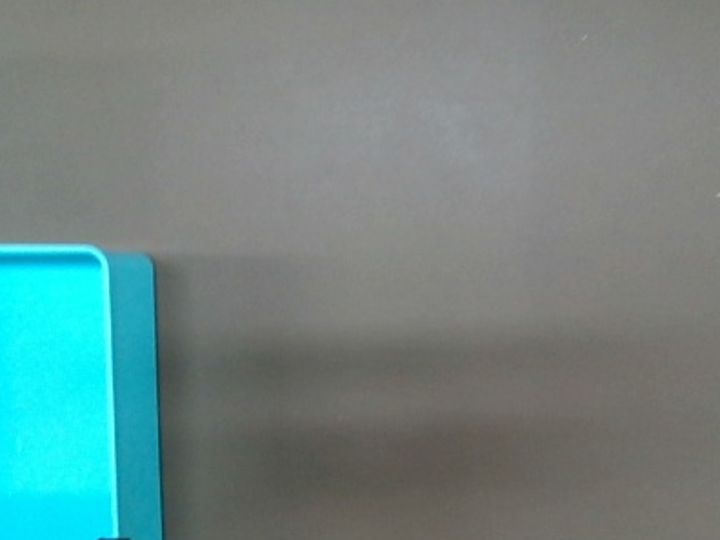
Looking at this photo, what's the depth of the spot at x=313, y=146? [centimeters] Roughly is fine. Approximately 53 centimeters.
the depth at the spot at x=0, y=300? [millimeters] Approximately 553 millimeters.
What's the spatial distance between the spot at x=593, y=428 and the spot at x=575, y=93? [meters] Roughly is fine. Approximately 0.25 meters.
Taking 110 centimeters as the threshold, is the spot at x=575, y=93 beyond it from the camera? No.
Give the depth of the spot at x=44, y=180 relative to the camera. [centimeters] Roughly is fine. Approximately 55 centimeters.
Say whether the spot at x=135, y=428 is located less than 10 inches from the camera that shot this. No.
